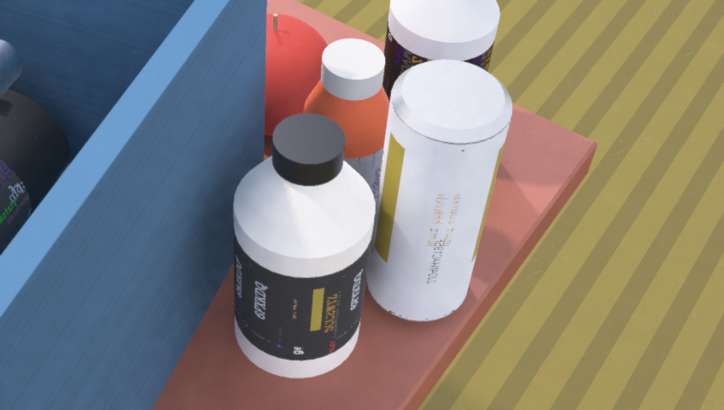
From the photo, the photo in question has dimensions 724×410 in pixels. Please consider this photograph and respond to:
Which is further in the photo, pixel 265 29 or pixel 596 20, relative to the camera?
pixel 596 20

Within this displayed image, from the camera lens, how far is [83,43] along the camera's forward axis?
0.522 m

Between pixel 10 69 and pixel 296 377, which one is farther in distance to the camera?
pixel 296 377

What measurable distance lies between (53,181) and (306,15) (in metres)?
0.224

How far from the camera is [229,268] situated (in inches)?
21.84

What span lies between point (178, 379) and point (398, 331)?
11.1 centimetres

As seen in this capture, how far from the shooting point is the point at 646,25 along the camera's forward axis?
5.668 feet

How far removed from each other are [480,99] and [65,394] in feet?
0.682

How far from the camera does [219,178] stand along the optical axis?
19.38 inches

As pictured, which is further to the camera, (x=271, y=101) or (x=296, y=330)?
(x=271, y=101)

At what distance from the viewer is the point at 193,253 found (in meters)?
0.487

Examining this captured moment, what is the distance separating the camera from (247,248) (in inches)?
18.13

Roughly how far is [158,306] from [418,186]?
12.4 cm

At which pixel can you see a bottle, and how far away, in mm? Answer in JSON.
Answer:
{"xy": [301, 251], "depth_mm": 447}

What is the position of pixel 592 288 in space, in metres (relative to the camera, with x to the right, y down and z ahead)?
(0.290, 0.105, 1.347)

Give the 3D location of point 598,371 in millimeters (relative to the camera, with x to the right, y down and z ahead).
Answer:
(280, 196, 1263)

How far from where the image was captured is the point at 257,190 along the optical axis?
453 millimetres

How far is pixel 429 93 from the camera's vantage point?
459 millimetres
